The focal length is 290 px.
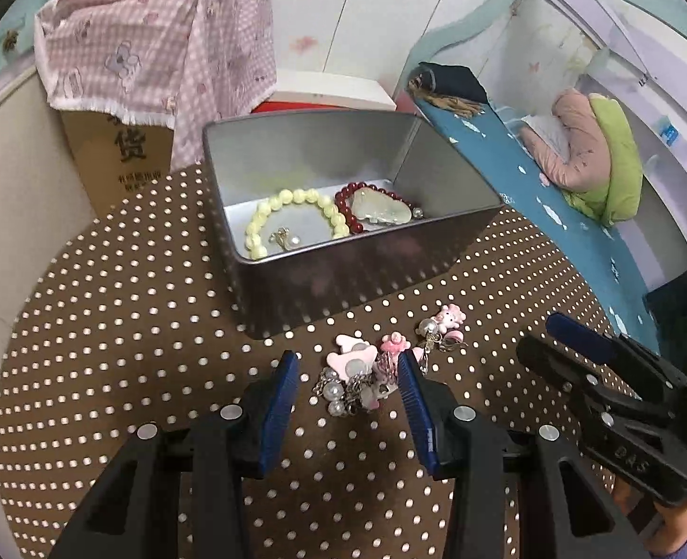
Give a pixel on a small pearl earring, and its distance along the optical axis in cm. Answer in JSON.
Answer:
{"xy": [283, 238], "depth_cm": 17.1}

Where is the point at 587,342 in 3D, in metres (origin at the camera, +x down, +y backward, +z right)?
(0.041, -0.139, 0.160)

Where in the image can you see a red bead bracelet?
[352,226]

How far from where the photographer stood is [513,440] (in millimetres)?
65

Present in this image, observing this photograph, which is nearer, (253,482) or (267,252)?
(253,482)

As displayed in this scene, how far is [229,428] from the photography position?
2.63 inches

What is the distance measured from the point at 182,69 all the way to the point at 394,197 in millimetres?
544

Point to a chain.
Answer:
(356, 375)

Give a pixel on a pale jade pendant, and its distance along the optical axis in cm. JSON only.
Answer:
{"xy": [380, 209], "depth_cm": 20.2}

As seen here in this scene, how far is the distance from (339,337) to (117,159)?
85.0 centimetres

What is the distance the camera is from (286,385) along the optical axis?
0.096 metres

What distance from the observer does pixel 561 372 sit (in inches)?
4.43

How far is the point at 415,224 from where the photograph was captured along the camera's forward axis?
0.114 meters

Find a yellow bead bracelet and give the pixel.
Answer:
(297,198)

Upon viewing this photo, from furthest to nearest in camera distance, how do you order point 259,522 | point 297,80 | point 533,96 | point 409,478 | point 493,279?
point 533,96 > point 297,80 > point 493,279 > point 409,478 > point 259,522

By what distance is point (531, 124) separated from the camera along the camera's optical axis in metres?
1.091

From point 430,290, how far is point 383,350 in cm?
5.9

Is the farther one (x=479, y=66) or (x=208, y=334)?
(x=479, y=66)

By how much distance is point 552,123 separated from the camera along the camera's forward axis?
1.025 m

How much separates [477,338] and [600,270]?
1126mm

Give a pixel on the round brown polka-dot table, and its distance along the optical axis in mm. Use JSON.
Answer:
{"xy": [136, 323], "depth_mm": 130}

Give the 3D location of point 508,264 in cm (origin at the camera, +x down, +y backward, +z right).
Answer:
(-1.3, -22.0, 13.9)

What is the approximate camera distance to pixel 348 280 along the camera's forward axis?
0.430 feet
